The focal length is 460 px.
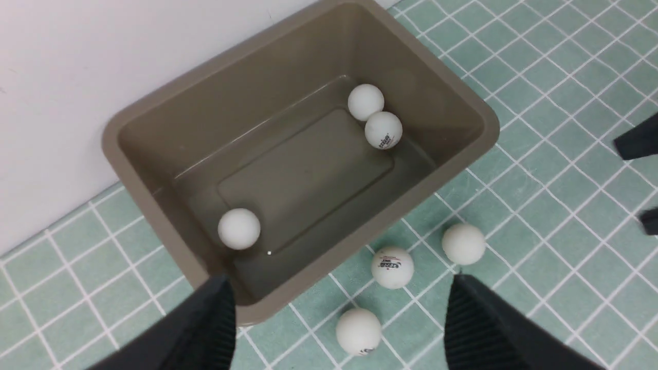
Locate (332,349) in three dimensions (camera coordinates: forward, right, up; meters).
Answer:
(0.425, 0.001, -0.145)

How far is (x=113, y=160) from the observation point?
0.396 meters

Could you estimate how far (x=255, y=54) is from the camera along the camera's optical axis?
435 millimetres

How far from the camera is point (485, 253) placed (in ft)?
1.530

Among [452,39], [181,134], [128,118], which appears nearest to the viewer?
[128,118]

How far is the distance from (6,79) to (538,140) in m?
0.500

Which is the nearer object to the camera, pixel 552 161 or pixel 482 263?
pixel 482 263

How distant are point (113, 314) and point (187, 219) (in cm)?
10.9

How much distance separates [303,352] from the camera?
0.423 meters

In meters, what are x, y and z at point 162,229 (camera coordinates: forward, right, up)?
(0.380, -0.138, -0.032)

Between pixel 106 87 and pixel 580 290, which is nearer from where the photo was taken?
pixel 106 87

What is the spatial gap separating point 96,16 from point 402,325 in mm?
355

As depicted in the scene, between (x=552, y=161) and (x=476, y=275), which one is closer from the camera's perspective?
(x=476, y=275)

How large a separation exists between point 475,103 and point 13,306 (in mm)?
472

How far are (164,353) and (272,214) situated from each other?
0.402 metres

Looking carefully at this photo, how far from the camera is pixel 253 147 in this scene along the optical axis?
1.675 feet

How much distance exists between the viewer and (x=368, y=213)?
48.3 centimetres

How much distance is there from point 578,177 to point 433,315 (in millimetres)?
226

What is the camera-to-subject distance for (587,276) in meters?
0.460

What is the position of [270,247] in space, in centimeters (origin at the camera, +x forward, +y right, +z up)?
(46.4, -6.1, -5.7)

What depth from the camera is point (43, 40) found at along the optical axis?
0.310m

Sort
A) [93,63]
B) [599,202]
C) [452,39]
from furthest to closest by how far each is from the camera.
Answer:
[452,39], [599,202], [93,63]

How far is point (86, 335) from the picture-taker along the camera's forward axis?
42.5 cm
